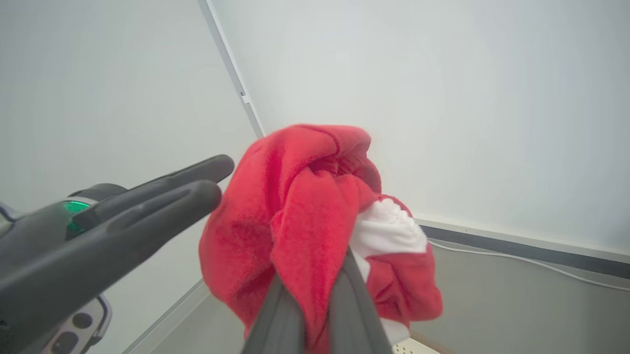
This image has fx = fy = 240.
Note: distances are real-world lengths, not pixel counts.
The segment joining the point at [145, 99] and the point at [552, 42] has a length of 79.9 centimetres.
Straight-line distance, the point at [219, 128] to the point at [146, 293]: 49.4 centimetres.
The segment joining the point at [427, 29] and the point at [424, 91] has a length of 11.4 centimetres.
